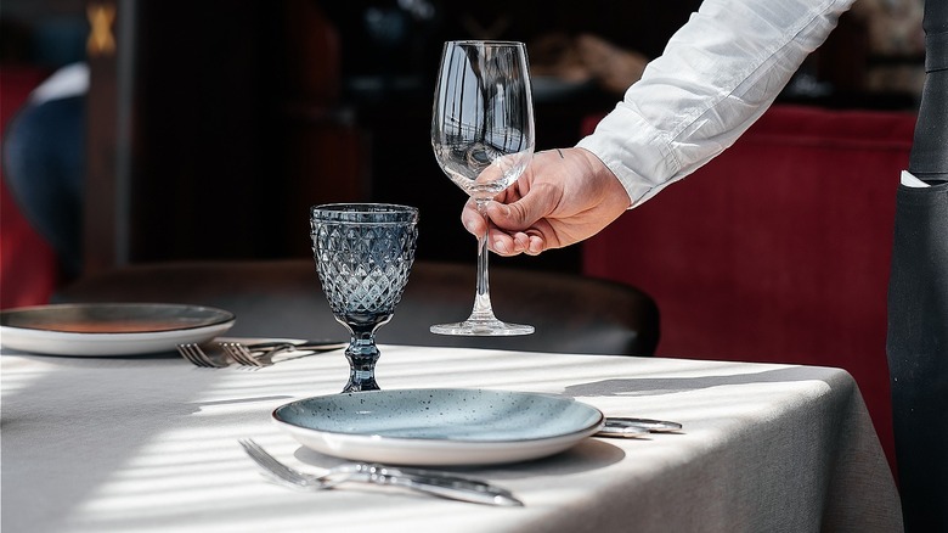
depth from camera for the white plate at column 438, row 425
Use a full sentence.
The distance from the camera to the white plate at column 438, row 425 comes out to 1.51 metres.
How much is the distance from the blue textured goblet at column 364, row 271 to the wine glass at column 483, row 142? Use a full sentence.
Taking depth into account, the blue textured goblet at column 364, row 271 and the wine glass at column 483, row 142 are 0.16 metres apart.
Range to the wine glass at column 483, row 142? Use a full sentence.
The distance between the lens and the wine glass at column 483, row 142 is 1.73 metres.
